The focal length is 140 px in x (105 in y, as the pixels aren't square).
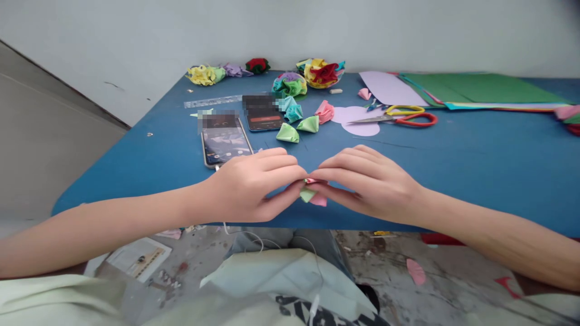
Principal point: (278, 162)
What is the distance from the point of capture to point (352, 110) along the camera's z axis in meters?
0.34

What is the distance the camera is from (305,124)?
269 mm

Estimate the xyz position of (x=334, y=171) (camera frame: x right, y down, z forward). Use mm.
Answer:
(49, 10, 125)

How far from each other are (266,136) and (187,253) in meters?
1.09

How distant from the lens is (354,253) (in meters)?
0.87

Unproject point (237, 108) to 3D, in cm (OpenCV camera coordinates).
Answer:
(-9.5, -17.0, 33.8)

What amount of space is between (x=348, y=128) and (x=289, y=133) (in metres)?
0.14

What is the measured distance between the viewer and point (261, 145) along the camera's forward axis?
0.26 metres

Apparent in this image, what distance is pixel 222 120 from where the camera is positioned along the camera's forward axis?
11.48 inches

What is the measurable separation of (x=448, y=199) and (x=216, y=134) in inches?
13.15

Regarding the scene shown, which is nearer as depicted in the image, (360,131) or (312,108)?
(360,131)

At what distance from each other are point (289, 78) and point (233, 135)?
24.1 centimetres

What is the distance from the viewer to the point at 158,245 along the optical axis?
0.88m

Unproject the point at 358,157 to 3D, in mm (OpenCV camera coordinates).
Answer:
(68, -7, 122)

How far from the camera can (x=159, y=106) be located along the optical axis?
34.2 cm

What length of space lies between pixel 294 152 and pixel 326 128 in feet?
0.36

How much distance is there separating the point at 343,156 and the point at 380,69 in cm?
67.2

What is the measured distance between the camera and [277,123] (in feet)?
0.97

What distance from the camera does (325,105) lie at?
29.3 centimetres
